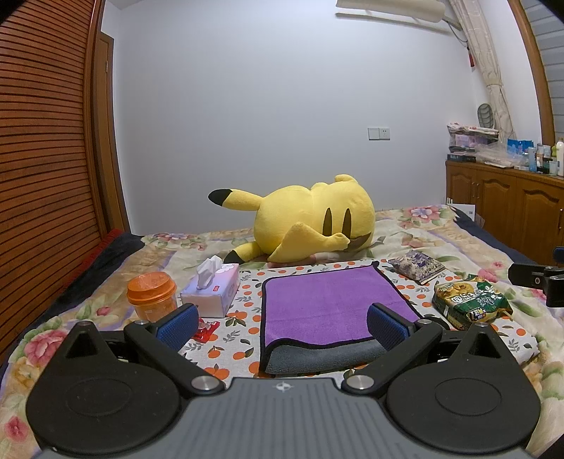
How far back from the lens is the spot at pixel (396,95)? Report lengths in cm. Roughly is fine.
161 cm

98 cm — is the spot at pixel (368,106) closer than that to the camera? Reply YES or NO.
NO

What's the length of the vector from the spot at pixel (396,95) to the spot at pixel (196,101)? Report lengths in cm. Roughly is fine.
146 cm

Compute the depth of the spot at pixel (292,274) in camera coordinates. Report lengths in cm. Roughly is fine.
67 cm

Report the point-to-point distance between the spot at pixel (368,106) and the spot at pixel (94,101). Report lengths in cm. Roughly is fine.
170 cm

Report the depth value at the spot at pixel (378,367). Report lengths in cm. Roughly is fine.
7 cm

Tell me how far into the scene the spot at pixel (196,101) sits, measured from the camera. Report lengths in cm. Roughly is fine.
160 cm

